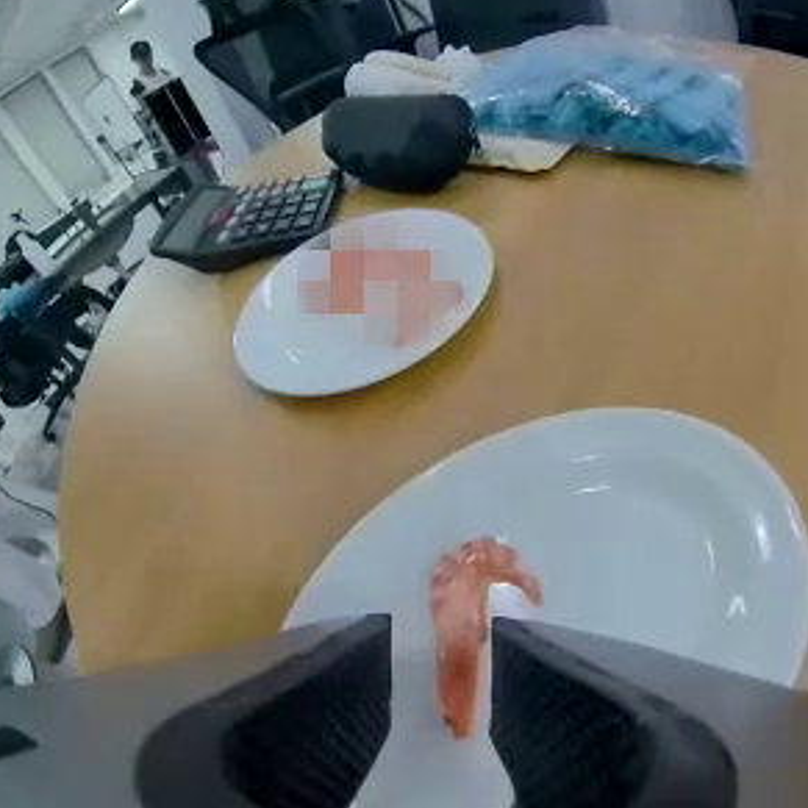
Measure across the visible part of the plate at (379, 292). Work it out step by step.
Physical size ≈ 15.1 cm
Edge pixels: (237, 363), (483, 240)
Size in the image = √((483 - 237)² + (363 - 240)²) = 275 px
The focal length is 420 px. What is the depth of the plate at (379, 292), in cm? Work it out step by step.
Depth = focal length × physical size / size in the image = 420 × 15.1 / 275 = 23.1 cm
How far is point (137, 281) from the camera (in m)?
0.353
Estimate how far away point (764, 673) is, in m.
0.087
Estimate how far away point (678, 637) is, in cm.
10.4
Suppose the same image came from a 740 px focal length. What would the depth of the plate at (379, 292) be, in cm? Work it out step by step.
Depth = focal length × physical size / size in the image = 740 × 15.1 / 275 = 40.6 cm
